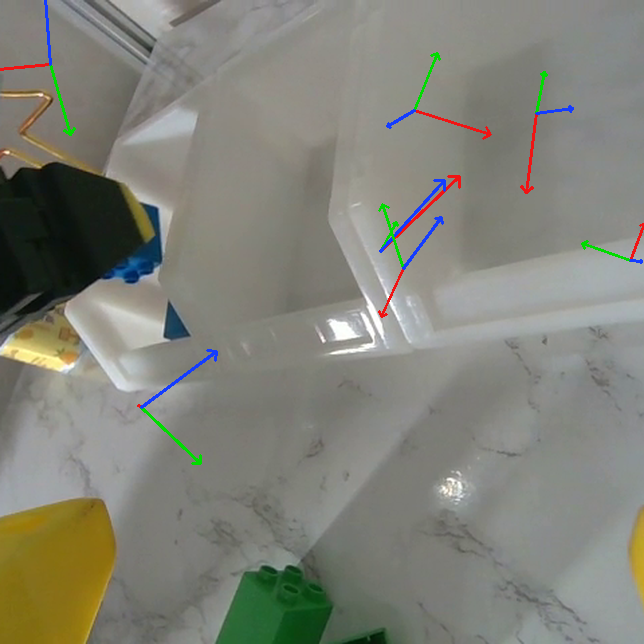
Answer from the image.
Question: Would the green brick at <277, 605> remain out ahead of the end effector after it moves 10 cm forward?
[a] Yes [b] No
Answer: b

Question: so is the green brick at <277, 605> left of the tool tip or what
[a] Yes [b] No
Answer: a

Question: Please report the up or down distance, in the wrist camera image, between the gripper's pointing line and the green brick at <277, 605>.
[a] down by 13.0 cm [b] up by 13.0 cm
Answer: a

